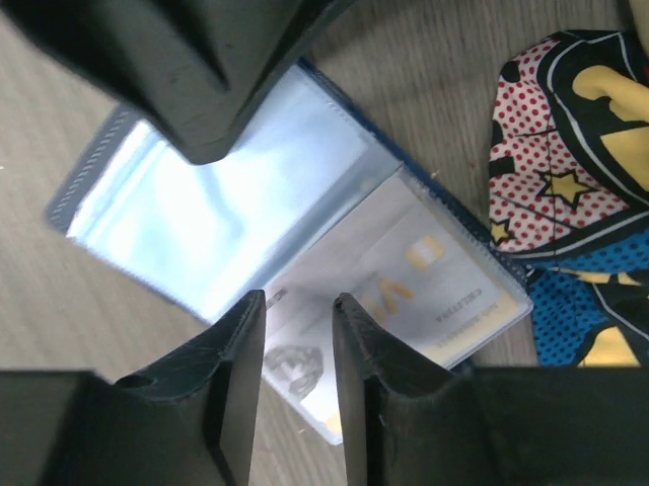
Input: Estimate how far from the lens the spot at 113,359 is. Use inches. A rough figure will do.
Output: 8 inches
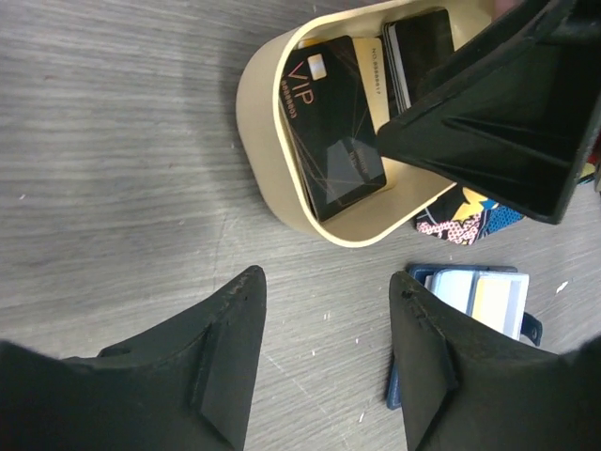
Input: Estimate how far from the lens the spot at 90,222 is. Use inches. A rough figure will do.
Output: 7 inches
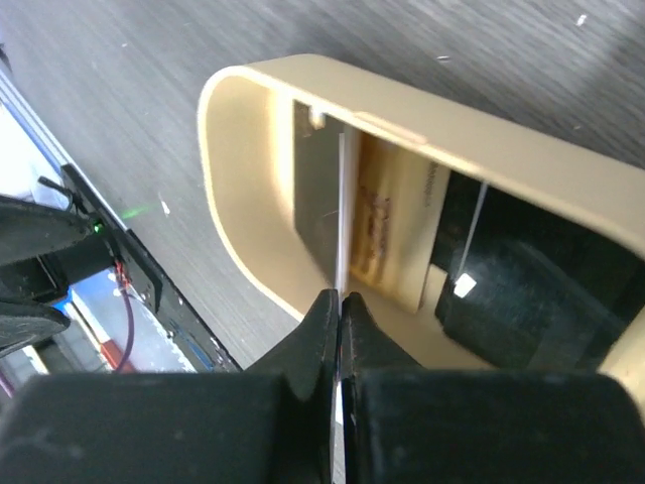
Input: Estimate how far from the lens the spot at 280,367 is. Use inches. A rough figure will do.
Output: 3 inches
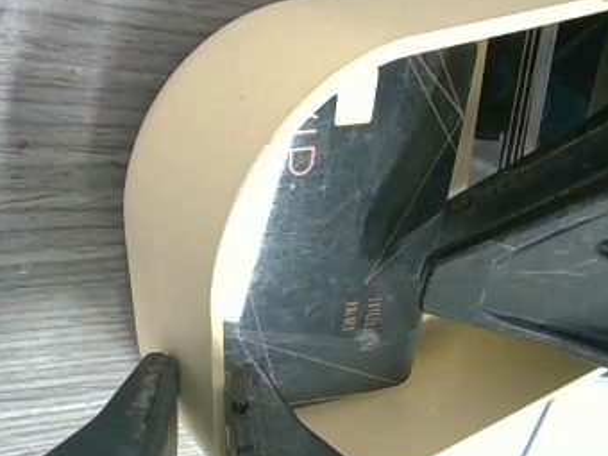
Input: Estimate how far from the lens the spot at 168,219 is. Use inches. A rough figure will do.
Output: 5 inches
